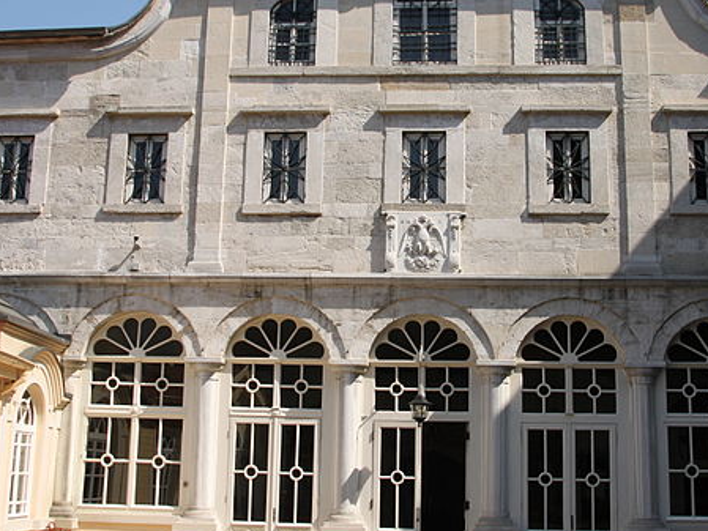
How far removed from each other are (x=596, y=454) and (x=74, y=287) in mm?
8057

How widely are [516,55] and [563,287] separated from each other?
3713 mm

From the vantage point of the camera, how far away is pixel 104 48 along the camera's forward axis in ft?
52.7

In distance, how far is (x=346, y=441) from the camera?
14.5 m

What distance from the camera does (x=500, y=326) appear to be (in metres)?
14.6

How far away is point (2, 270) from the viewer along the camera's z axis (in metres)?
15.5

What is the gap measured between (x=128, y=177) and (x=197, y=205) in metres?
1.27

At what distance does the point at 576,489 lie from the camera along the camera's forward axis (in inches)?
564

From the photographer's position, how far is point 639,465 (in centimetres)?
1411

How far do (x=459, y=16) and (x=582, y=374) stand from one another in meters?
5.83

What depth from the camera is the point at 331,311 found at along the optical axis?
1480 centimetres

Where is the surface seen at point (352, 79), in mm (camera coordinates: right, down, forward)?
(-24, -2884, 15588)

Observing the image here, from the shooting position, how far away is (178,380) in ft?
49.6

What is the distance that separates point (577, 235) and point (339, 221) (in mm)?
3539

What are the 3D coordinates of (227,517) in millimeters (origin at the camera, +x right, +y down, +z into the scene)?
(-1799, 3600, 14549)

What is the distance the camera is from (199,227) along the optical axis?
15258mm

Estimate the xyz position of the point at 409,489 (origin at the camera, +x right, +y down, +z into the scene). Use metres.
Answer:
(0.79, 3.20, 14.50)

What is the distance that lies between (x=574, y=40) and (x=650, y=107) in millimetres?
1617
